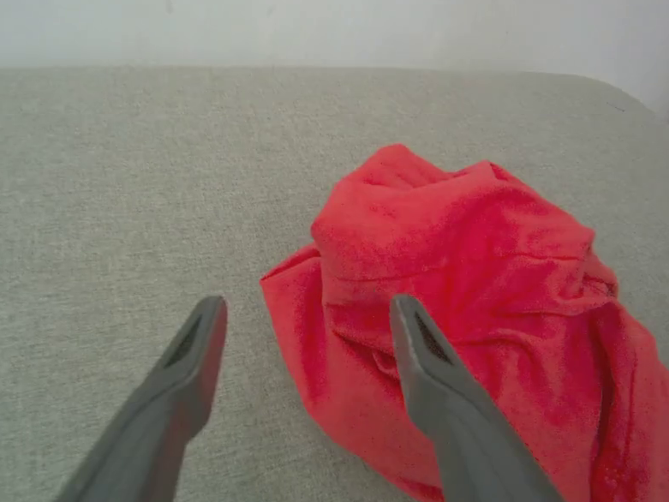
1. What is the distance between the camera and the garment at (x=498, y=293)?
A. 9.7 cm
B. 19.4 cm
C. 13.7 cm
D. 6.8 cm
C. 13.7 cm
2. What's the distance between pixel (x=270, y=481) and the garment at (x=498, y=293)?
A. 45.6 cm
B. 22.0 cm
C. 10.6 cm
C. 10.6 cm
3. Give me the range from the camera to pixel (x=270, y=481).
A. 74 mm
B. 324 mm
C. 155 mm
C. 155 mm
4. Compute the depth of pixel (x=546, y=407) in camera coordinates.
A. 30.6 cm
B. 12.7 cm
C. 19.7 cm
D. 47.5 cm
B. 12.7 cm
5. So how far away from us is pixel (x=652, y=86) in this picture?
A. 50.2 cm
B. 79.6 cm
B. 79.6 cm
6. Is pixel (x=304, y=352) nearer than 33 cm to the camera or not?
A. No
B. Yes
B. Yes
